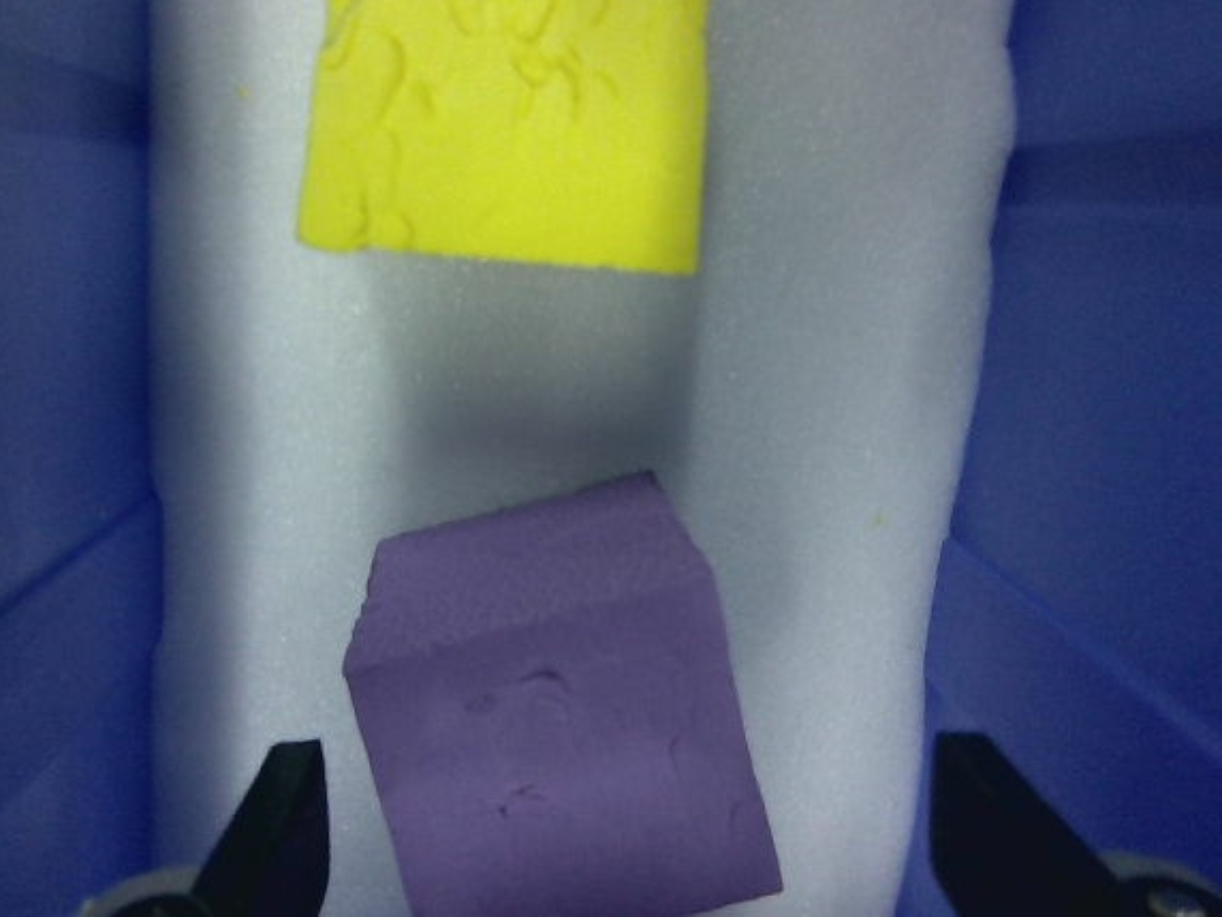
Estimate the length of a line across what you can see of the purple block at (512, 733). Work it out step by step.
Physical size: about 5.9 cm
Endpoints: (371, 770), (731, 678)
Size in pixels = sqrt((731 - 371)^2 + (770 - 678)^2) = 372 px
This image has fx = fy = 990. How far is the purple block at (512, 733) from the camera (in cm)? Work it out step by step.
Distance from the camera = focal length * physical size / size in pixels = 990 * 5.9 / 372 = 15.7 cm
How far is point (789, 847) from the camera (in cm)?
23.2
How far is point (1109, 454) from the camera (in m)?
0.163
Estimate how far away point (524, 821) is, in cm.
16.0
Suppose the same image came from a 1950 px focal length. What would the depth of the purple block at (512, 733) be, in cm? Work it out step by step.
Distance from the camera = focal length * physical size / size in pixels = 1950 * 5.9 / 372 = 30.9 cm
